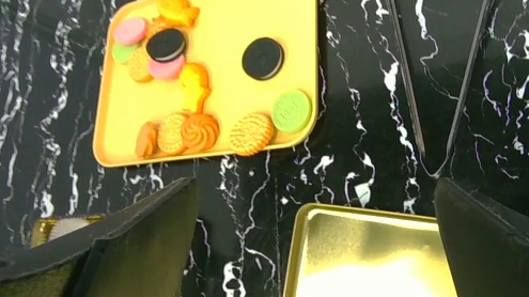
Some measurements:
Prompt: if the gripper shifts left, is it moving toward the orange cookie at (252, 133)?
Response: Yes.

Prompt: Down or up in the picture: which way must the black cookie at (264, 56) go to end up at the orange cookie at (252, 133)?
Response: Down.

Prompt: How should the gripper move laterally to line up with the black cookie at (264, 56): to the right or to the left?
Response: Left.

